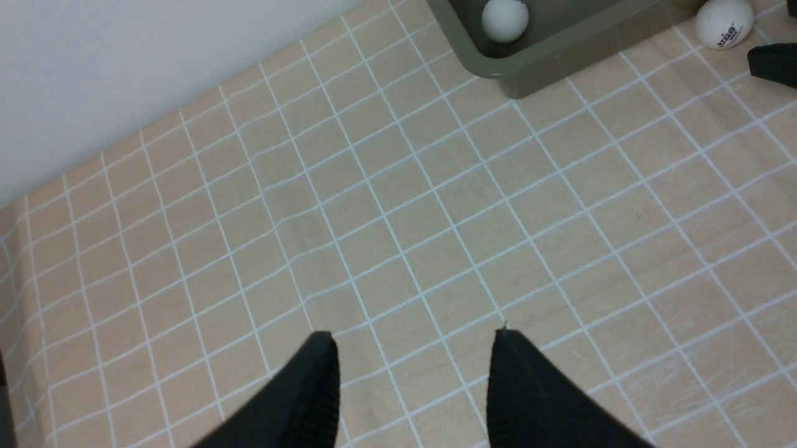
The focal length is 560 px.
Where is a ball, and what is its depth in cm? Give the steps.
Position in the image: (505, 20)
Endpoints: (482, 21), (528, 21)
Size in the image = 528 − 482 = 46 px
Actual size ≈ 3.9 cm
Distance = focal length × actual size ÷ size in the image = 560 × 3.9 ÷ 46 = 47.5 cm
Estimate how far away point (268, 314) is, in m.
0.477
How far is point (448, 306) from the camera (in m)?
0.439
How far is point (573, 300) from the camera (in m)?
0.416
